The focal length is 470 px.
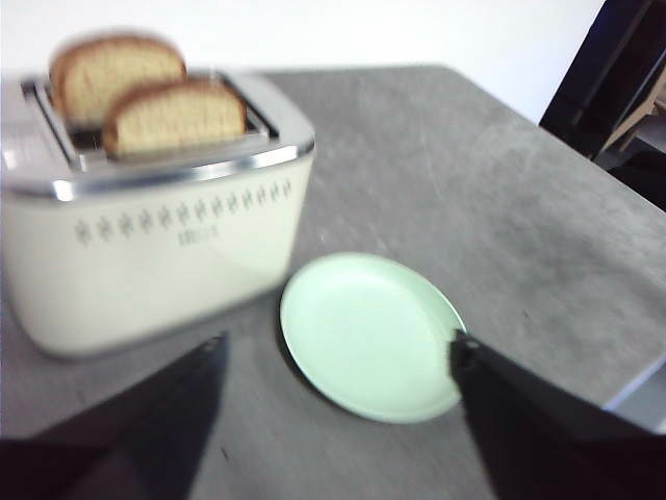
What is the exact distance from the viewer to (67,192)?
0.299 metres

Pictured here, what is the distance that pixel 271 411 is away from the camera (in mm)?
413

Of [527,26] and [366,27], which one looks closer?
[366,27]

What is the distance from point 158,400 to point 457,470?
0.385 metres

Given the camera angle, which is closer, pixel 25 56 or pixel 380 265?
pixel 380 265

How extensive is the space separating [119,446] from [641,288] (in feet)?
2.510

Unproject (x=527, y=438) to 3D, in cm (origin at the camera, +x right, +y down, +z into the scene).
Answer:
(3.6, 3.6, 9.1)

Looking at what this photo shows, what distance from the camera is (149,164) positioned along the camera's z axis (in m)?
0.333

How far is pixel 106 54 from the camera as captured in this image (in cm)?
35.4

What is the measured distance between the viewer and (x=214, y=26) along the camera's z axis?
804 mm

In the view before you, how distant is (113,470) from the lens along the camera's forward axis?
7.6 centimetres

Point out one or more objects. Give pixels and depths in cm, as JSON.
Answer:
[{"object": "rounded speckled dome", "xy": [116, 68], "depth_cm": 35.9}, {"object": "bread", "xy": [178, 116], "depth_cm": 33.6}, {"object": "toaster", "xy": [157, 240], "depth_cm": 35.8}]

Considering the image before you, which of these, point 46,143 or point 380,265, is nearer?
point 46,143

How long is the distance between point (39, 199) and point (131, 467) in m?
0.269

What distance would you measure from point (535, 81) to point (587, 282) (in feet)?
3.536

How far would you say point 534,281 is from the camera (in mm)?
635

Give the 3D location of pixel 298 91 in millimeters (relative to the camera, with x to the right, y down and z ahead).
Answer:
(-80, -298, 885)

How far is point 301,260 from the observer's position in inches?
22.00
